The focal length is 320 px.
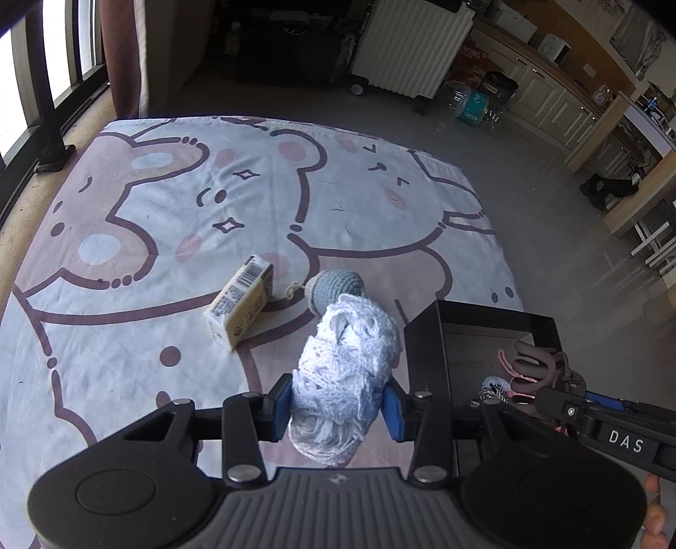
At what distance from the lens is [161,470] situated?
47 millimetres

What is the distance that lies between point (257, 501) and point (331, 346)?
8.5cm

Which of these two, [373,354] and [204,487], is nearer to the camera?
[204,487]

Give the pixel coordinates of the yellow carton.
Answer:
[241, 307]

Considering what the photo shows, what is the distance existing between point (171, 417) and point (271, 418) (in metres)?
0.032

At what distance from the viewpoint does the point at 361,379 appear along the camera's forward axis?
0.119m

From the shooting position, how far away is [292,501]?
4.6 centimetres

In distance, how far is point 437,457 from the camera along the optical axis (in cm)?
6.1

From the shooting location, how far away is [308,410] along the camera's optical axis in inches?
4.69

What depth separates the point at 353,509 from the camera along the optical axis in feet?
0.145

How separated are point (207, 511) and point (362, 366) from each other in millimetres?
89

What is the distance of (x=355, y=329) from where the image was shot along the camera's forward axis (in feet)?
0.429

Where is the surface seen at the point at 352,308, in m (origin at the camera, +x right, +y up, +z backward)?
(0.005, -0.010, -0.137)

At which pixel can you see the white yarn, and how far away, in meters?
[346,359], 0.124 meters

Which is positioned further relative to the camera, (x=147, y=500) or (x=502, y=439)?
(x=502, y=439)

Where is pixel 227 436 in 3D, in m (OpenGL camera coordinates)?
(-0.029, -0.039, -0.070)

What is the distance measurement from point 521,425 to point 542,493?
0.034 metres

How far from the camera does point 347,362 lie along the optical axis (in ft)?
0.403

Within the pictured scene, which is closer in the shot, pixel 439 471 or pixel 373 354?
pixel 439 471
